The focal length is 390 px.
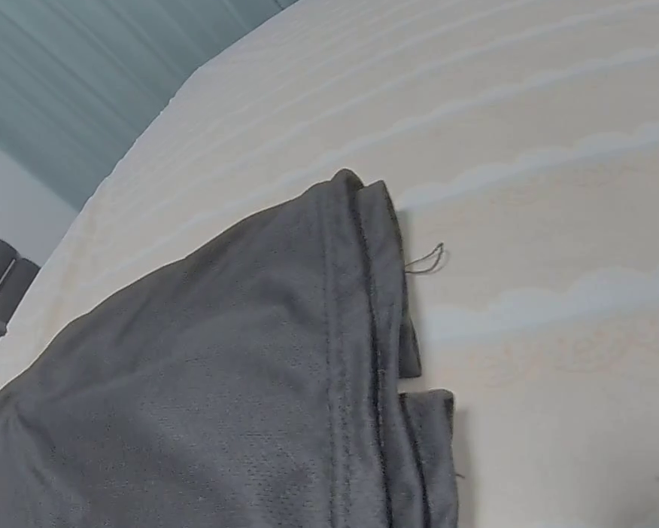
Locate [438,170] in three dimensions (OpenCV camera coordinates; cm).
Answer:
(5.4, -4.7, 20.0)

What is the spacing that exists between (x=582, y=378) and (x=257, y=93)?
49.8 cm

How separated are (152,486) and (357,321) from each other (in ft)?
0.310

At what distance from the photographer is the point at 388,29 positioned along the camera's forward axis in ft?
1.354

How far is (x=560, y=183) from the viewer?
0.508 feet

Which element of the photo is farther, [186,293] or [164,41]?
[164,41]

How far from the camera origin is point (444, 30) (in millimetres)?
333

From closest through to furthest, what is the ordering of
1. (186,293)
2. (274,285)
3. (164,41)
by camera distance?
(274,285), (186,293), (164,41)

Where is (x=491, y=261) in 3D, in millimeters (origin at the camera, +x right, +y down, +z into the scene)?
(60, -3, 145)

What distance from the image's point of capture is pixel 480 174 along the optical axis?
182 millimetres

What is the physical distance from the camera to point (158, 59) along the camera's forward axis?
60.68 inches

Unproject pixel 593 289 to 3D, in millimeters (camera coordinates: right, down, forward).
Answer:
(85, 4, 118)

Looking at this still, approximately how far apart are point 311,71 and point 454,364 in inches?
16.05

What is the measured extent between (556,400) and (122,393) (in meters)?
0.171

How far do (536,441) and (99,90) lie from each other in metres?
2.072

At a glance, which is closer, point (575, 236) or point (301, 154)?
point (575, 236)

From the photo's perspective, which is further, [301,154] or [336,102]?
[336,102]

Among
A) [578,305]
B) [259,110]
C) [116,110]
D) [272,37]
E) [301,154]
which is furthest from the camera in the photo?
[116,110]

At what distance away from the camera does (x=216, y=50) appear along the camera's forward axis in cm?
152.6

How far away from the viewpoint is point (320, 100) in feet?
1.169

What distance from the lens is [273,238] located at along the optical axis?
0.576 ft

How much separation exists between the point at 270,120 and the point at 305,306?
30.3 cm

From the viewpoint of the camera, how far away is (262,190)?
0.287 m
